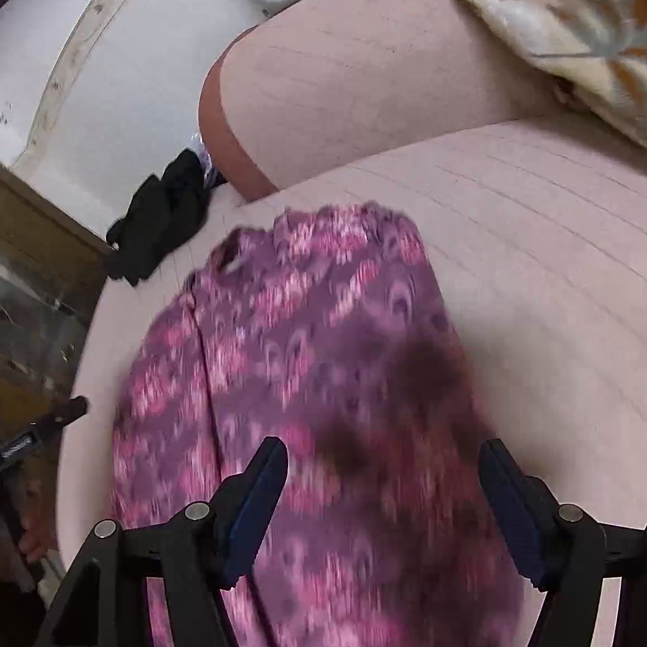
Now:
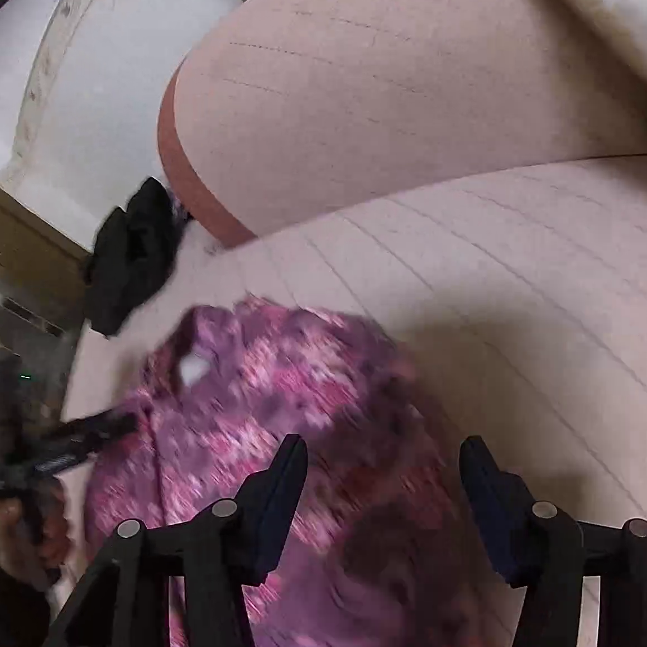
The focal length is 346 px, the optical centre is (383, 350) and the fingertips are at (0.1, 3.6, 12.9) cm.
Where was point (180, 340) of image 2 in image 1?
[226, 249]
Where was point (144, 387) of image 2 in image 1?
[192, 289]
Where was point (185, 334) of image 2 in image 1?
[230, 247]
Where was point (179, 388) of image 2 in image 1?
[229, 278]
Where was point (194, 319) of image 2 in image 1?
[238, 236]
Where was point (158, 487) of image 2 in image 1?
[202, 354]
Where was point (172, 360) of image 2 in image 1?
[222, 261]
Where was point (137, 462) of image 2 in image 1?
[177, 346]
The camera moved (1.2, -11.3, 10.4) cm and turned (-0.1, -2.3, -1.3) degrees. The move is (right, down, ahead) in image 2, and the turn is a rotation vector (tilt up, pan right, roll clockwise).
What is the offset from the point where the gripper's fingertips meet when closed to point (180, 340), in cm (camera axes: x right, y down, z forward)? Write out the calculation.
Same point in image 1: (226, 249)
Lens distortion: too large to triangulate
Estimated depth: about 25.6 cm
Right of the camera: about -17.2 cm
Down from the camera: about -0.8 cm
From the fingertips = (right, down, depth) - fingertips = (-17.2, -0.8, 25.6) - (0.1, 3.6, 12.9) = (-17.3, -4.4, 12.7) cm
Would the fingertips close on that exact spot? no
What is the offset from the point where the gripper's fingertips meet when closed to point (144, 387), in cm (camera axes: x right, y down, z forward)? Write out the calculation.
Same point in image 1: (192, 289)
Lens distortion: too large to triangulate
Estimated depth: about 27.0 cm
Right of the camera: about -22.7 cm
Down from the camera: about 3.5 cm
From the fingertips = (right, down, depth) - fingertips = (-22.7, 3.5, 27.0) - (0.1, 3.6, 12.9) = (-22.8, -0.1, 14.1) cm
Would the fingertips close on that exact spot? no
